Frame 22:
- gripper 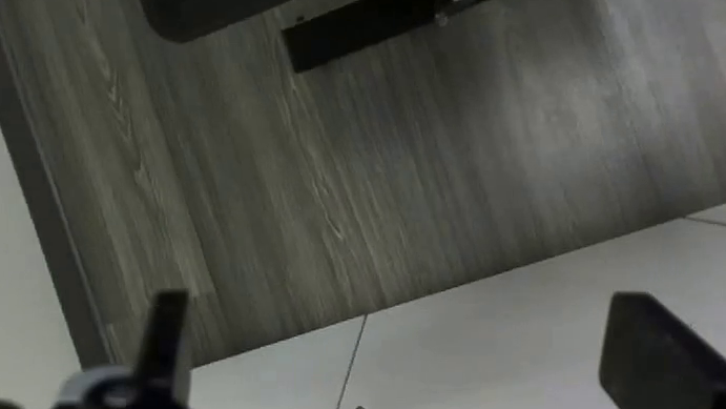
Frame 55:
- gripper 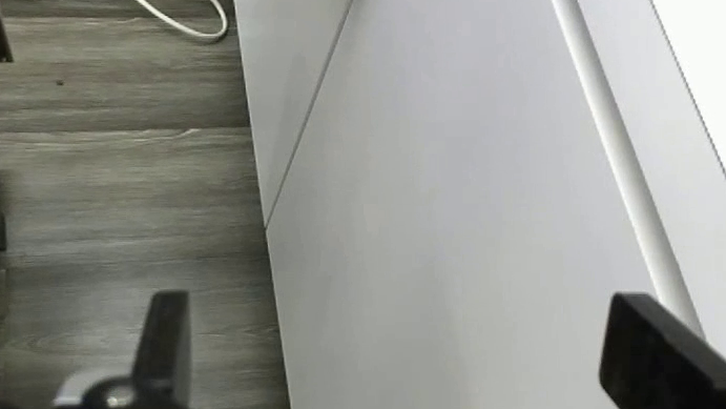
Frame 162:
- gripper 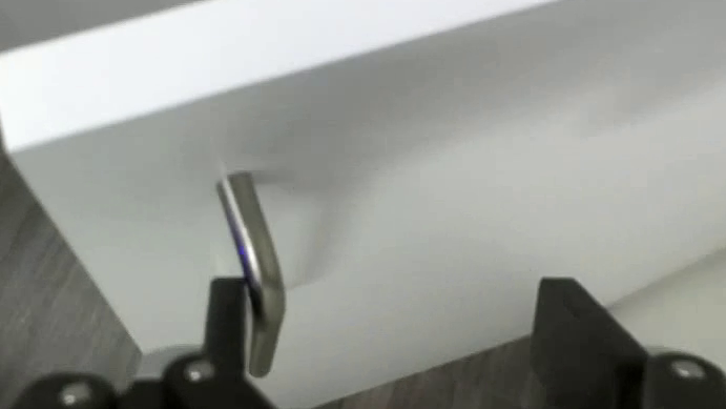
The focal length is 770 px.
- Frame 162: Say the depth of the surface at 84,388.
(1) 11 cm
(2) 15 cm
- (1) 11 cm
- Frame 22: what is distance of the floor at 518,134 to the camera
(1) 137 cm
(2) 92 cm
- (1) 137 cm
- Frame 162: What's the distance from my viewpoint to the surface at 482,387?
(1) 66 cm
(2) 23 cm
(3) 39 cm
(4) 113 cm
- (4) 113 cm
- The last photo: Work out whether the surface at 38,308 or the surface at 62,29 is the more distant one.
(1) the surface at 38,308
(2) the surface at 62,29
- (1) the surface at 38,308
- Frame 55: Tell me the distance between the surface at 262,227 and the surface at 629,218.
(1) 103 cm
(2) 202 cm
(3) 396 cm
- (1) 103 cm
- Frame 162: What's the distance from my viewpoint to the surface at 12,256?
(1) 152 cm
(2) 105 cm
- (2) 105 cm
